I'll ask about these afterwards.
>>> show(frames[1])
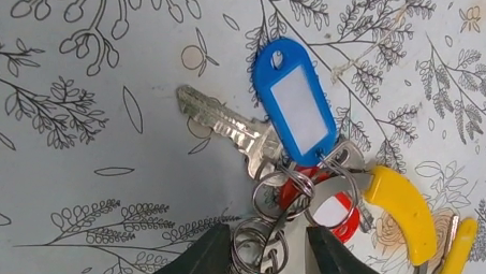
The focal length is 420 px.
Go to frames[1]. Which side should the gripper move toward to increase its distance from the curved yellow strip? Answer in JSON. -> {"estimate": "left"}
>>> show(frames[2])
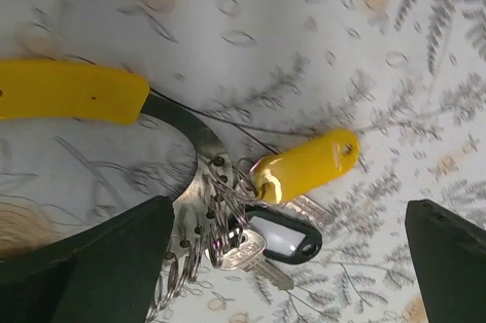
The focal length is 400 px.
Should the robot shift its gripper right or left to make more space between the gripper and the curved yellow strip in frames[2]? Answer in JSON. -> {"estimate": "right"}
